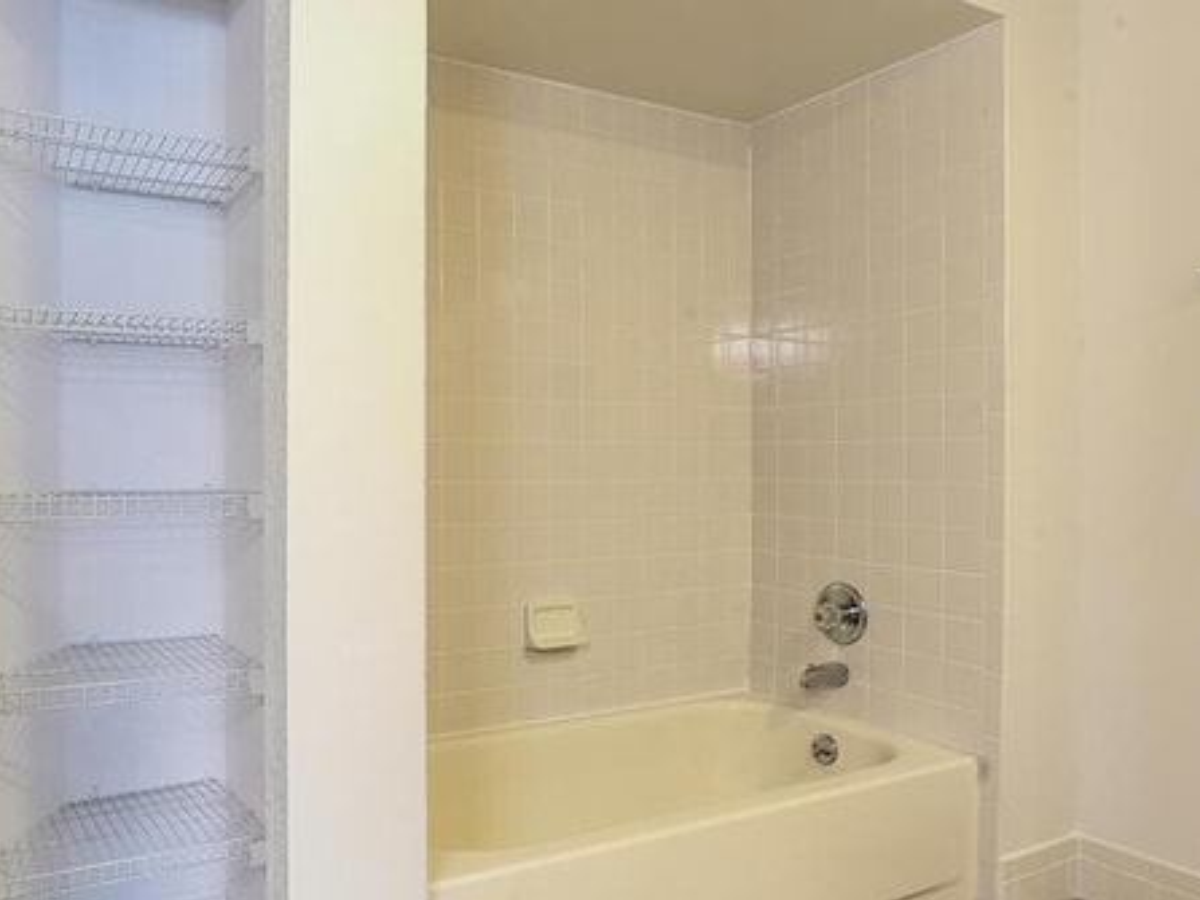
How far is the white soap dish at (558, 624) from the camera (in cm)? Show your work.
Edge pixels: (524, 627), (584, 627)
True size ≈ 16.6 cm
Size in the image = 584 - 524 = 60 px
Focal length ≈ 950 px
Depth = focal length · true size / size in the image = 950 · 16.6 / 60 = 262.8 cm
